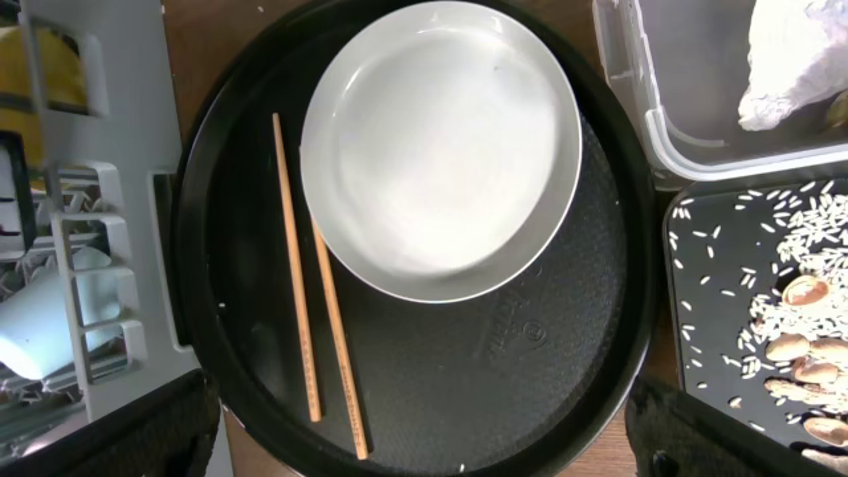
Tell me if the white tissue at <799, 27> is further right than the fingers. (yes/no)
yes
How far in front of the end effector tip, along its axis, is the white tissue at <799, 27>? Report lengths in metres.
approximately 0.153 m
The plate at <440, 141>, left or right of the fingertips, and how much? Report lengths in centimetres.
1.2 cm right
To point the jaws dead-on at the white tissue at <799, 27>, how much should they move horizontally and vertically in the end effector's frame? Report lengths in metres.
0.177 m right; 0.078 m up
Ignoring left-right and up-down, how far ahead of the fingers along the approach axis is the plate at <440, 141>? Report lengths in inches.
approximately 8.7 in
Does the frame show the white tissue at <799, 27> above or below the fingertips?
above
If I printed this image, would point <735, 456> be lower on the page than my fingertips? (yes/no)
yes
